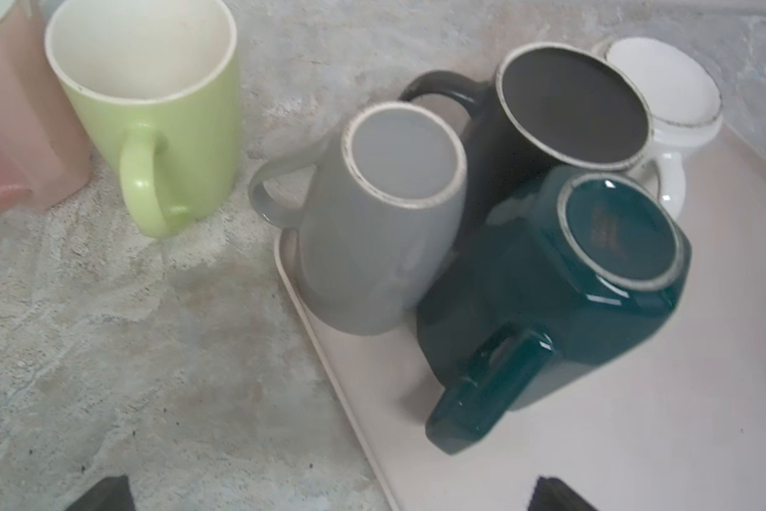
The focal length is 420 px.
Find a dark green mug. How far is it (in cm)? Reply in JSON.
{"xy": [560, 285], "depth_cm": 15.0}
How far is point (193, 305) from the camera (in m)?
0.245
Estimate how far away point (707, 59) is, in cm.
40.1
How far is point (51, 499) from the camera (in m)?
0.197
